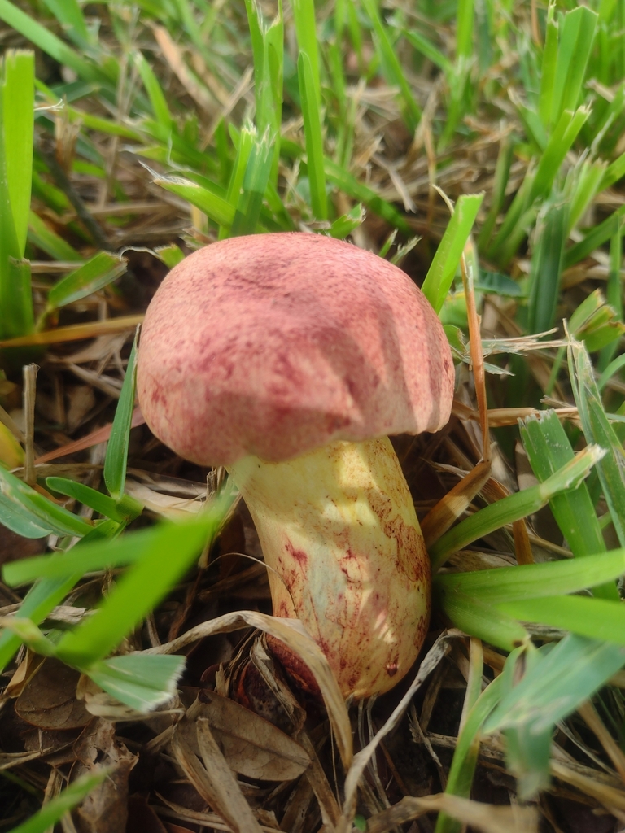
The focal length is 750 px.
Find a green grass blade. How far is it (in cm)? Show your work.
Pixel: (570, 502)
Opposite edges: (535, 417), (614, 599)
Span in the image = sqrt((614 - 535)^2 + (599 - 417)^2) = 198 px
Actual span ≈ 3.8 cm
Distance from the camera = focal length * actual span / span in the image = 750 * 3.8 / 198 = 14.4 cm
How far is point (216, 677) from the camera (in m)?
0.156
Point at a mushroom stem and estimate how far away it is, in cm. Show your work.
Pixel: (343, 555)
Opposite edges: (303, 455), (393, 685)
Span in the image = sqrt((393 - 303)^2 + (685 - 455)^2) = 247 px
Actual span ≈ 4.8 cm
Distance from the camera = focal length * actual span / span in the image = 750 * 4.8 / 247 = 14.6 cm
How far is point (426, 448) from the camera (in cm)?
18.1
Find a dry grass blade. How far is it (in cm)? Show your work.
Pixel: (296, 646)
Opposite edges: (211, 621), (348, 718)
Span in the image = sqrt((348 - 211)^2 + (718 - 621)^2) = 168 px
Actual span ≈ 3.0 cm
Distance from the camera = focal length * actual span / span in the image = 750 * 3.0 / 168 = 13.4 cm
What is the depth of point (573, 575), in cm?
13.1
